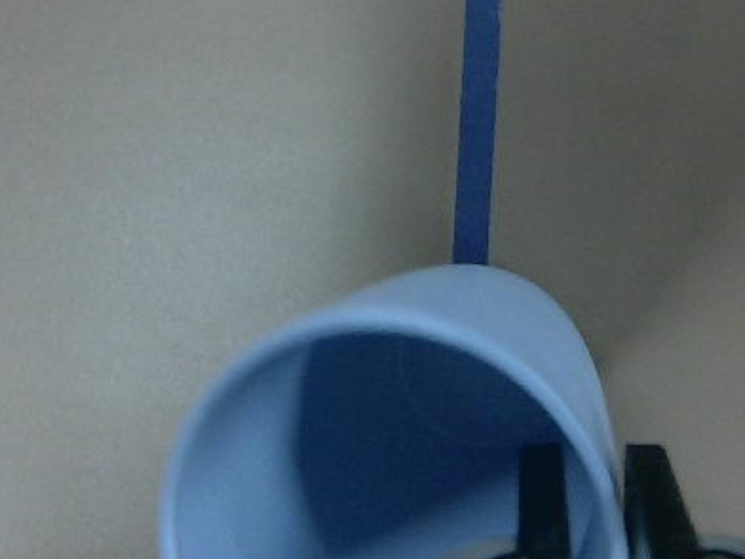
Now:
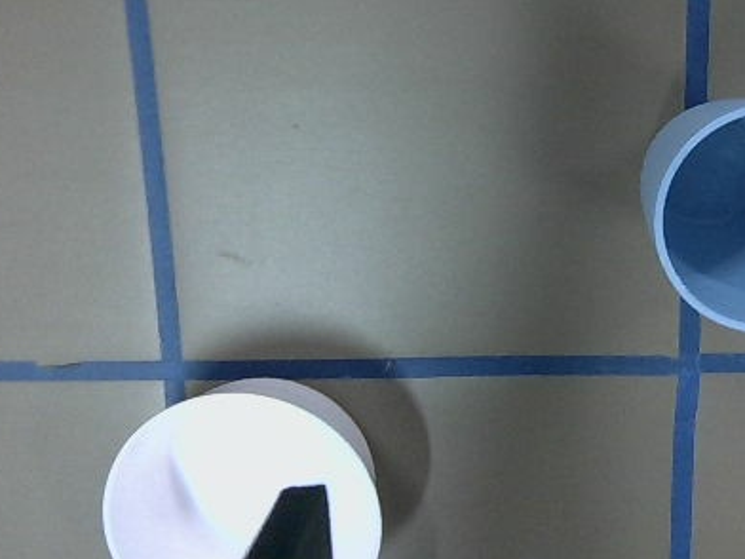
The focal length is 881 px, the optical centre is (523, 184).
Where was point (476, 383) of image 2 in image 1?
out of view
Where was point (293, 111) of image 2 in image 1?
out of view
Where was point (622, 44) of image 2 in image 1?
[362, 150]
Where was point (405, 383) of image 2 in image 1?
out of view
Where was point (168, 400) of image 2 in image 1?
out of view
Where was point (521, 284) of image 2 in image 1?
hidden
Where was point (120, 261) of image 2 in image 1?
out of view
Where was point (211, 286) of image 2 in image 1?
out of view
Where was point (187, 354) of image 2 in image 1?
out of view
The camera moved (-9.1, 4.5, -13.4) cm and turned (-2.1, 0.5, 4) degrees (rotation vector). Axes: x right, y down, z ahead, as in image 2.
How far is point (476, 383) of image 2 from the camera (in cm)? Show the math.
Same point in image 1: out of view, so can't triangulate
Estimated depth ~ 40.9 cm
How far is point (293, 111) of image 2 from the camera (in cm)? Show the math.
Same point in image 1: out of view, so can't triangulate
Estimated depth ~ 38.7 cm
